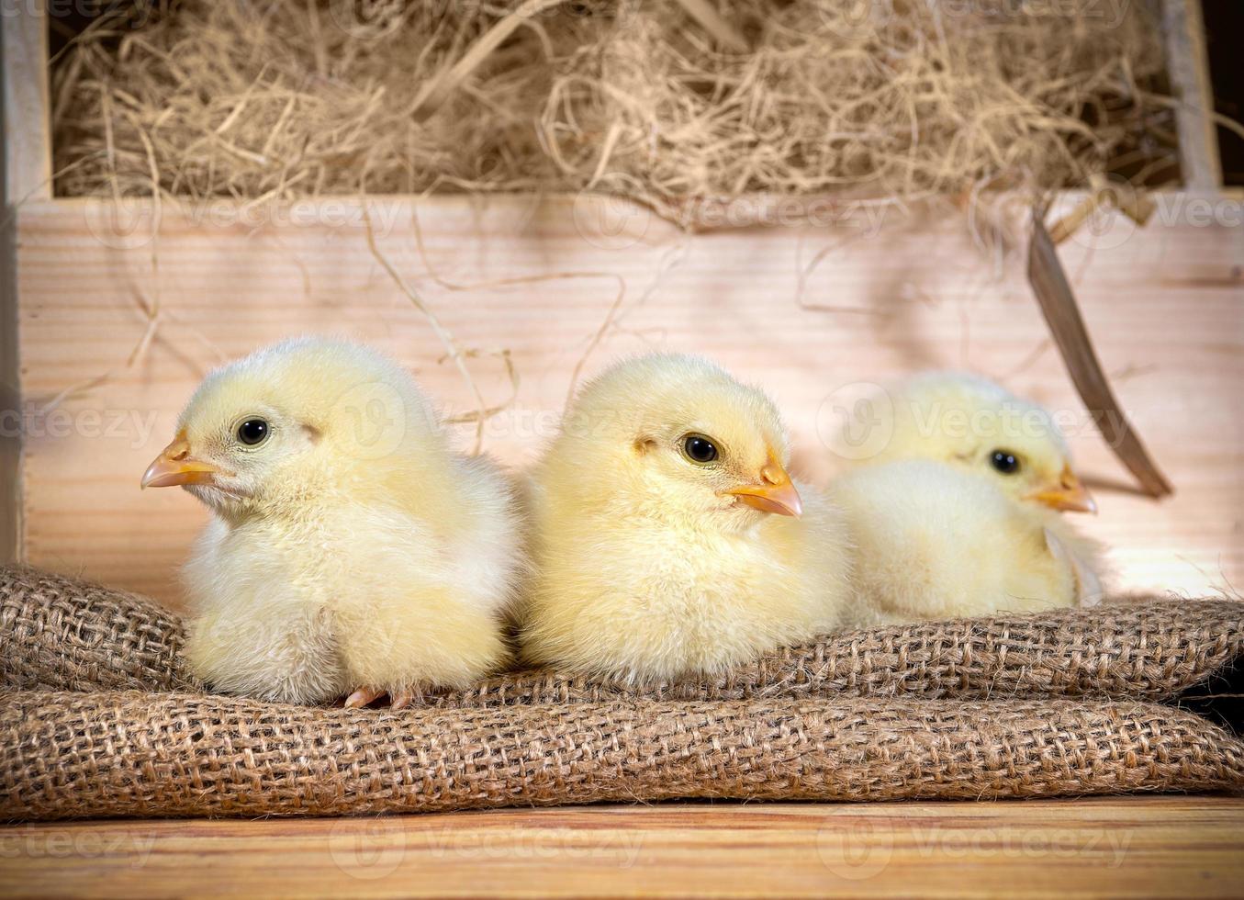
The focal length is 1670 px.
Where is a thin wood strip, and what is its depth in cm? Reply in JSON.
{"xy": [1085, 360], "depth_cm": 38.3}
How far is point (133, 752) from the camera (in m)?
0.273
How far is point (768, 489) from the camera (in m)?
0.291
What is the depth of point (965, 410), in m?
0.366
